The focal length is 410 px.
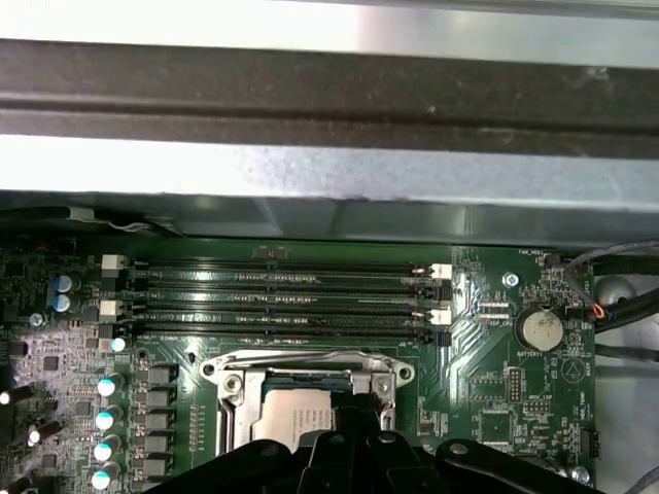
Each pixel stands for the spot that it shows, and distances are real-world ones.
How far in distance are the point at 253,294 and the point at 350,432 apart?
92 mm

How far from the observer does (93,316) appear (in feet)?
0.634

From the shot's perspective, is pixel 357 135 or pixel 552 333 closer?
pixel 357 135

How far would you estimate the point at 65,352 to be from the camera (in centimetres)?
19.2

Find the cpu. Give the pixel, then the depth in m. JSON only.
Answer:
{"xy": [300, 422], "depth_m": 0.186}

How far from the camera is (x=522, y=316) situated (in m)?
0.198

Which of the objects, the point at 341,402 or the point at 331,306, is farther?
the point at 331,306

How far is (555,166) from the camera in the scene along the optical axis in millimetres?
52

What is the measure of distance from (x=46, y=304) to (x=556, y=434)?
256mm

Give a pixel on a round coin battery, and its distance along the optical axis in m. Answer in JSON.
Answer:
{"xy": [538, 329], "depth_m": 0.195}

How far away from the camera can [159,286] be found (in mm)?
193

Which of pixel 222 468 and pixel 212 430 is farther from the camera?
pixel 212 430

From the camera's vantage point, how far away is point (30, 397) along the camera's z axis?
0.190 metres

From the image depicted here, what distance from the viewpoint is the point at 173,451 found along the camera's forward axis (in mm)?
191

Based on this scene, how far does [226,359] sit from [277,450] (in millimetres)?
91

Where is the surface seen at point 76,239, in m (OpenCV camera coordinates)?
(-0.122, -0.006, 0.195)

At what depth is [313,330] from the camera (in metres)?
0.194

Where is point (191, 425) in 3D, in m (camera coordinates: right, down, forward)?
(-0.066, 0.082, 0.192)

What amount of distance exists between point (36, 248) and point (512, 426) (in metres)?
0.246
